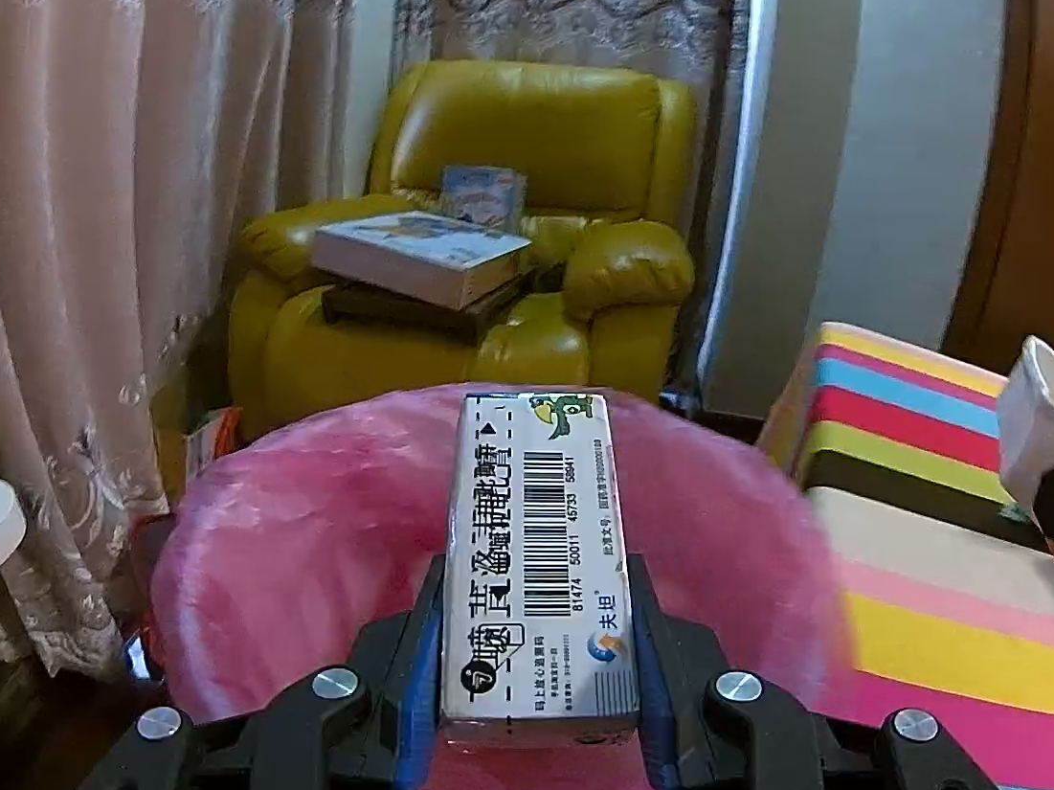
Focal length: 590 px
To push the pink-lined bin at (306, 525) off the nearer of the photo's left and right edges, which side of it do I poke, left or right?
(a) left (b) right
b
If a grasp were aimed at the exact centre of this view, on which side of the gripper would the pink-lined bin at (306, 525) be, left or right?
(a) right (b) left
b
